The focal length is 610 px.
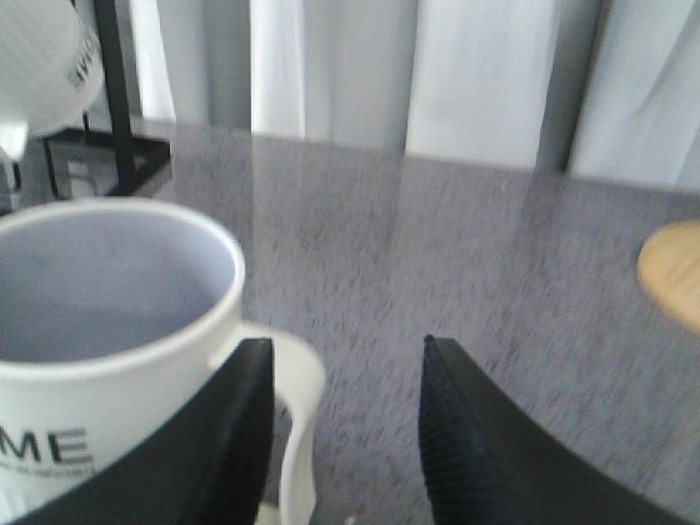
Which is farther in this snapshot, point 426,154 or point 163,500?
point 426,154

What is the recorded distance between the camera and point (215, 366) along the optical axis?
16.3 centimetres

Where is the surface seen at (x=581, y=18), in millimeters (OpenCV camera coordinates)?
(175, -185, 463)

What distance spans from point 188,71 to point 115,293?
1.200ft

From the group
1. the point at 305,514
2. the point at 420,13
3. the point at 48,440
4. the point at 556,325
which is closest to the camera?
the point at 48,440

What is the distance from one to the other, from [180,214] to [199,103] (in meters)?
0.378

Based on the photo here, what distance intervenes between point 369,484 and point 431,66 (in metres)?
0.347

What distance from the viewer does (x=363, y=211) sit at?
42.1 cm

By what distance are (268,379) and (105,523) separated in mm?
38

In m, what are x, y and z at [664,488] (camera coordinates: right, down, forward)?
(0.122, 0.087, 0.247)

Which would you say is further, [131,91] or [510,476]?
[131,91]

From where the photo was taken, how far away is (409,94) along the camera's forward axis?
20.22 inches

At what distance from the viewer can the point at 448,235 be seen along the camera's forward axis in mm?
402

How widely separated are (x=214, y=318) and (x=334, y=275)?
19.5cm

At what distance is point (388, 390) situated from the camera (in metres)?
0.277

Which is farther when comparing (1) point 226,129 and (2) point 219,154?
(1) point 226,129

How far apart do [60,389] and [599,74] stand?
1.438 ft

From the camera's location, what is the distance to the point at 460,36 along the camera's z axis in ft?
1.520

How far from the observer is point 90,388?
14.4 centimetres

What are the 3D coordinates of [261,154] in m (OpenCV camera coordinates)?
(-0.071, -0.087, 0.493)

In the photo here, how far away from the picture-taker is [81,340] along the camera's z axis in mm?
214

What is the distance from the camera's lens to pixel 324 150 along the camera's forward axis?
1.664 ft

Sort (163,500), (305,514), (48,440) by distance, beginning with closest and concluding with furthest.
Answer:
(163,500) < (48,440) < (305,514)
